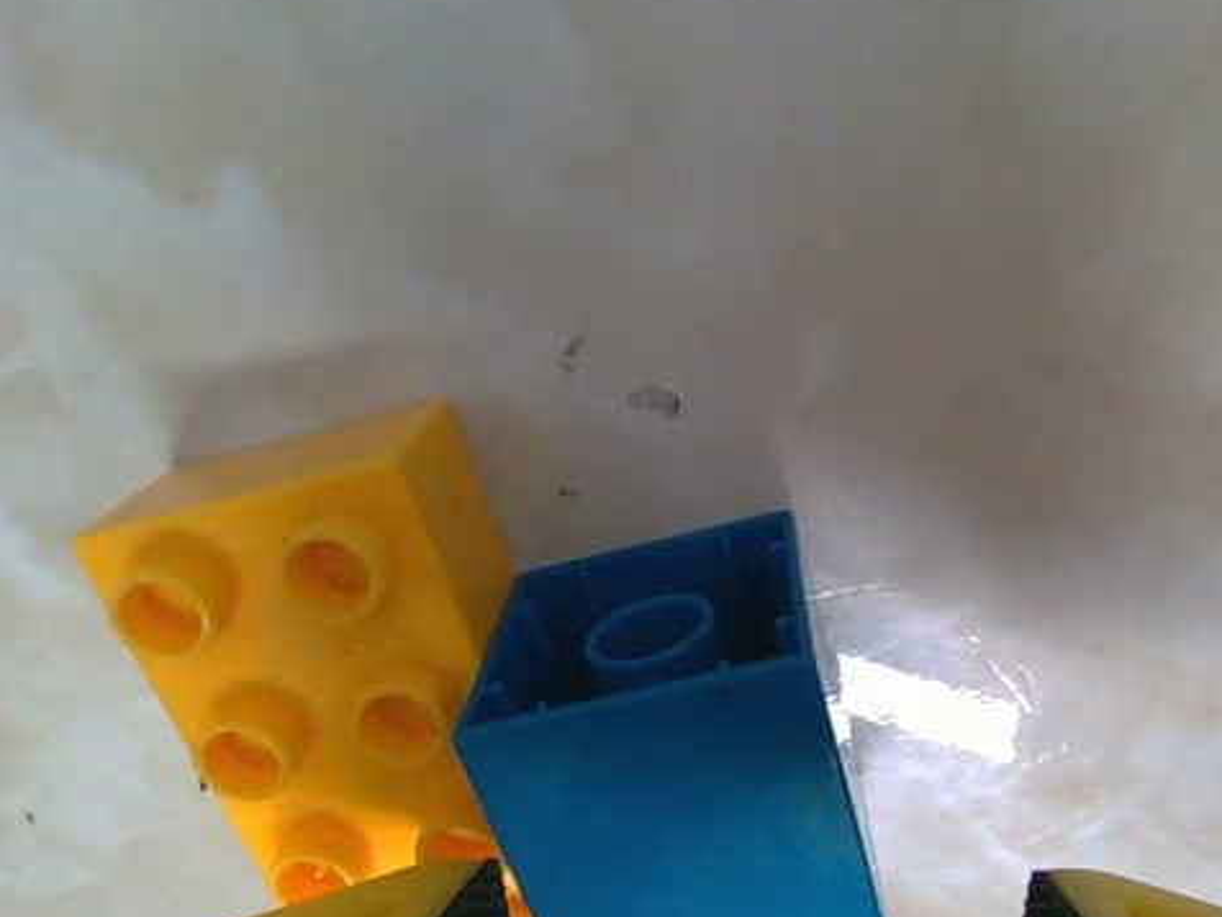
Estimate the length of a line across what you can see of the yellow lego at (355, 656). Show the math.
True size: about 3.2 cm
Edge pixels: (166, 705), (496, 620)
Size in the image = sqrt((496 - 166)^2 + (705 - 620)^2) = 341 px
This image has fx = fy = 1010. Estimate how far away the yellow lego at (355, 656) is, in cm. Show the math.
Distance = focal length * true size / size in the image = 1010 * 3.2 / 341 = 9.5 cm
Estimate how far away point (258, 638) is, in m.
0.09
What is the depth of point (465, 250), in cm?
9.8
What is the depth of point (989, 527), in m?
0.11
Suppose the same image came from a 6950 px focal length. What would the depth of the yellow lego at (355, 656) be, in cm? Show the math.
Distance = focal length * true size / size in the image = 6950 * 3.2 / 341 = 65.2 cm
